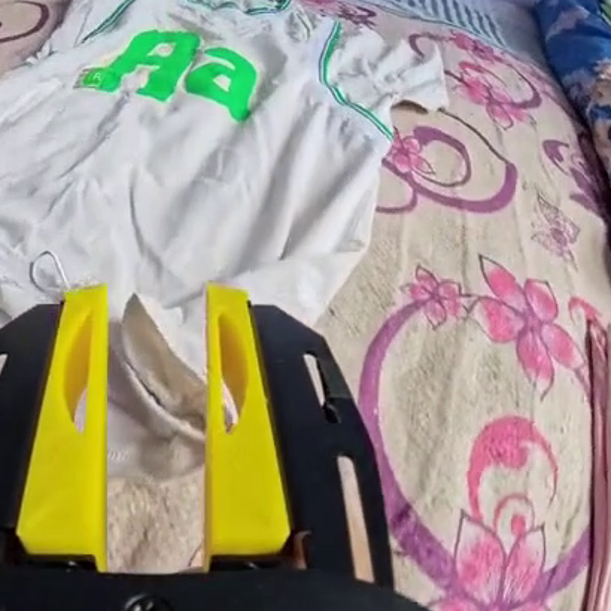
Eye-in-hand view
[request] Tell me how far into the scene the spot at (x=331, y=42) sits, measured from the camera. Answer in a sentence.
[reply] In this image, the depth of the spot at (x=331, y=42) is roughly 20.5 in.
[request] how far between the spot at (x=331, y=42) and the spot at (x=307, y=14)
Reply in plain English.
[reply] Straight-line distance, the spot at (x=331, y=42) to the spot at (x=307, y=14): 4.5 in.
[request] Please report the distance between the lens and the spot at (x=21, y=367). Answer in a sentence.
[reply] The distance between the camera and the spot at (x=21, y=367) comes out to 2.9 in.
[request] From this vantage point, how far off is the spot at (x=374, y=380)? Answer in a sentence.
[reply] From the lens, the spot at (x=374, y=380) is about 10.6 in away.
[request] How far from the camera would you say the spot at (x=415, y=43) is? Answer in a sentence.
[reply] The camera sees the spot at (x=415, y=43) at a depth of 24.8 in.
